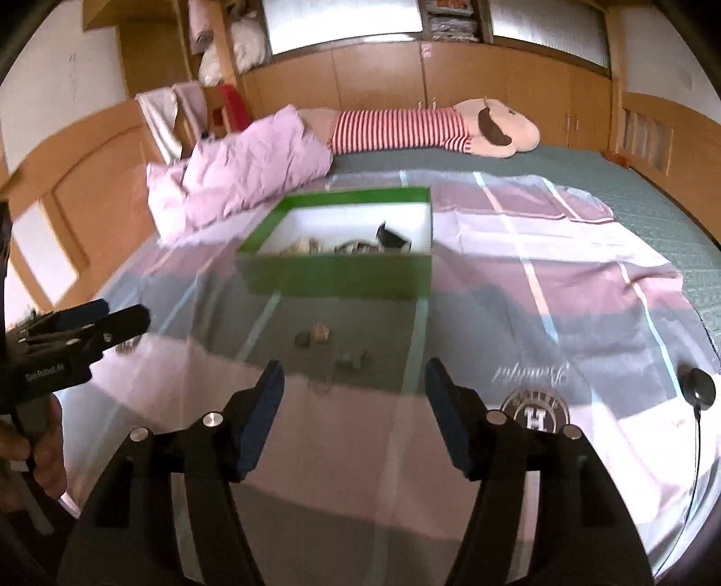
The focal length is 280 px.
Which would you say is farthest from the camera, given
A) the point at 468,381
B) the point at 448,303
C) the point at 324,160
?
the point at 324,160

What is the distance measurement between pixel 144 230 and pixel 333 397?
0.75 meters

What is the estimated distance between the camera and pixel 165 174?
2.011 feet

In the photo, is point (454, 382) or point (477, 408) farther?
point (454, 382)

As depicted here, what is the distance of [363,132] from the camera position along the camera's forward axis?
903 millimetres

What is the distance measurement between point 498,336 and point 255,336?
0.977 feet

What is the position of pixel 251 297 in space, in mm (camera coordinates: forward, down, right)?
(403, 6, -161)

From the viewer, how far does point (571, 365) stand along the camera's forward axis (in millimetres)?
205

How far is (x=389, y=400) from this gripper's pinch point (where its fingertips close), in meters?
0.14

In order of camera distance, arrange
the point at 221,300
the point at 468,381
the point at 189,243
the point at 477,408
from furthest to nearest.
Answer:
the point at 189,243
the point at 221,300
the point at 468,381
the point at 477,408

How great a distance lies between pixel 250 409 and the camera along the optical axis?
0.08 metres

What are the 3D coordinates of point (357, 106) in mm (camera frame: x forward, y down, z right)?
(1034, -830, 2)

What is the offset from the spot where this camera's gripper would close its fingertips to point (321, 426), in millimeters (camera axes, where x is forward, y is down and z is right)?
(113, 90, -35)

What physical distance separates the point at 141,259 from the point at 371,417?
0.71m

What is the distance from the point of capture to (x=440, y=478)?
0.19 m

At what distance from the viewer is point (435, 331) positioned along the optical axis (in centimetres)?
30.7

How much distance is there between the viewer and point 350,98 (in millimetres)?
1008

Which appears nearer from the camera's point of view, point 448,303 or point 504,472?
point 504,472

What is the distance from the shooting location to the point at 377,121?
2.927ft

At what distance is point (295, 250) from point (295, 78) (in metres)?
1.04

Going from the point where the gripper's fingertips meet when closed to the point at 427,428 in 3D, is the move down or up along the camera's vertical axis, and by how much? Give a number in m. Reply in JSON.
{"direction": "down", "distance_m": 0.087}

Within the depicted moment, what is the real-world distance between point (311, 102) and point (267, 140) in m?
0.56

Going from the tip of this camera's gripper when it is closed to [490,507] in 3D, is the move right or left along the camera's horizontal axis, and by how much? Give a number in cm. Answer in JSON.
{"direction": "right", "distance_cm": 2.9}

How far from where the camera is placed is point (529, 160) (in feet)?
2.44

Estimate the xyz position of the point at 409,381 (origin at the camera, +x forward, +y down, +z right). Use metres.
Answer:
(0.267, 0.088, 0.053)

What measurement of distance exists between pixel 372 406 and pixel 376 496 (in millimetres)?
90

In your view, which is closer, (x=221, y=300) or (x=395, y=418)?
(x=395, y=418)
